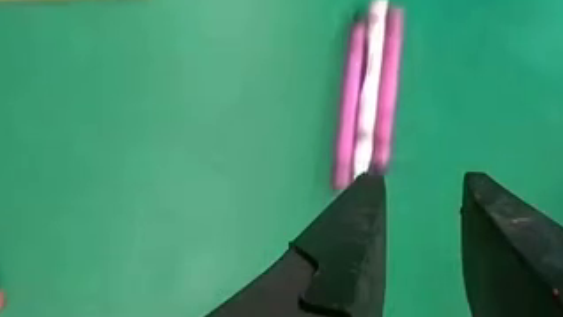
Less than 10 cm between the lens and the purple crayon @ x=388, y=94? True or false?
False.
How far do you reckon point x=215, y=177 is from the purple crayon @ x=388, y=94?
Measured point to point, point x=215, y=177 and the purple crayon @ x=388, y=94 are 8.7 cm apart.
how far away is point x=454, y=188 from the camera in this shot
The z-distance from the camera to point x=454, y=188 is 26.2 cm.
